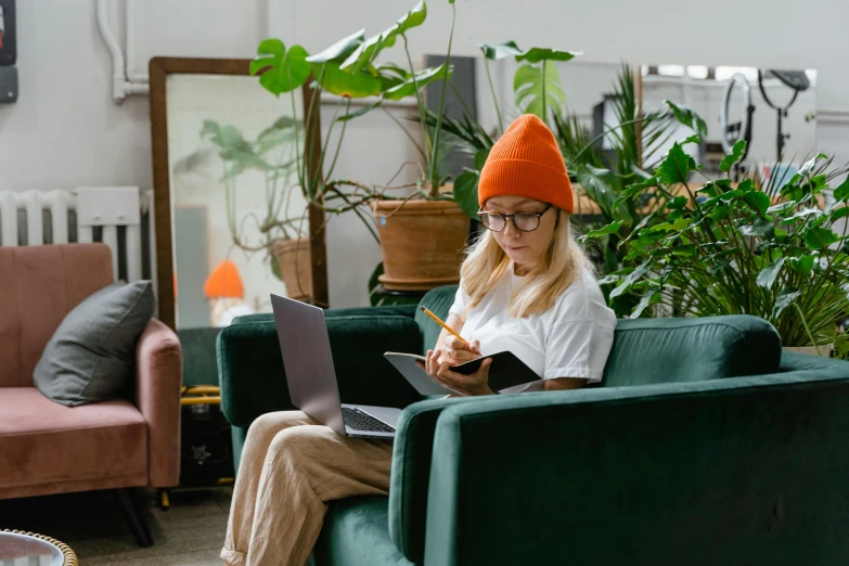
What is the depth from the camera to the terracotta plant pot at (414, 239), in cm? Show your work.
Edges: (377, 230), (469, 230)
True span across the line of sight ≈ 28.3 cm
Span in pixels = 469 − 377 = 92 px
Focal length ≈ 930 px
Distance = focal length × true span / span in pixels = 930 × 28.3 / 92 = 286.1 cm
